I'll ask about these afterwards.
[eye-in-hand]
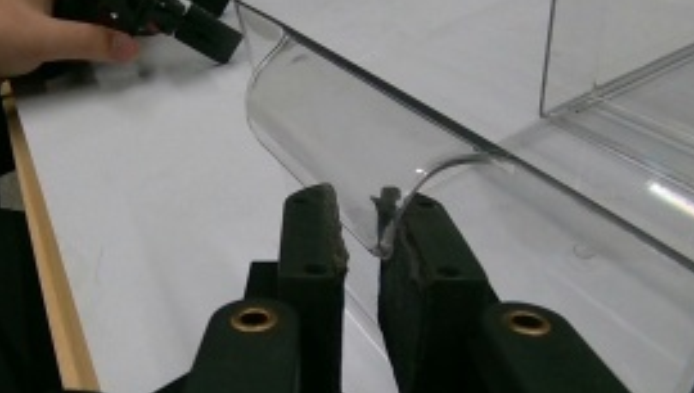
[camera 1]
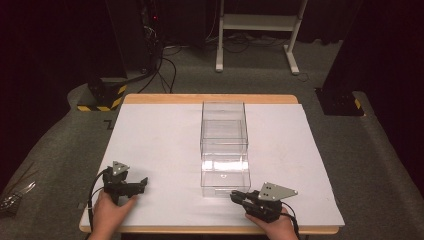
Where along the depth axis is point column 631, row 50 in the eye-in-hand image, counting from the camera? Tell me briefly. 27.5 cm, roughly.
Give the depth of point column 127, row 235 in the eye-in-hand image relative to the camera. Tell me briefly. Around 24.1 cm.
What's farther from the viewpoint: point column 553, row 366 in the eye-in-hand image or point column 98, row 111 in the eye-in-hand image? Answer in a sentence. Point column 98, row 111 in the eye-in-hand image is deeper.
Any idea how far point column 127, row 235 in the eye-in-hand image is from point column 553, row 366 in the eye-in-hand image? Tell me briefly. Close to 21.4 cm.
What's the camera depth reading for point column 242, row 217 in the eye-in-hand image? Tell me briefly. Close to 24.4 cm.
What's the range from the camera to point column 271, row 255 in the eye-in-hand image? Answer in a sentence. It's about 22.2 cm away.
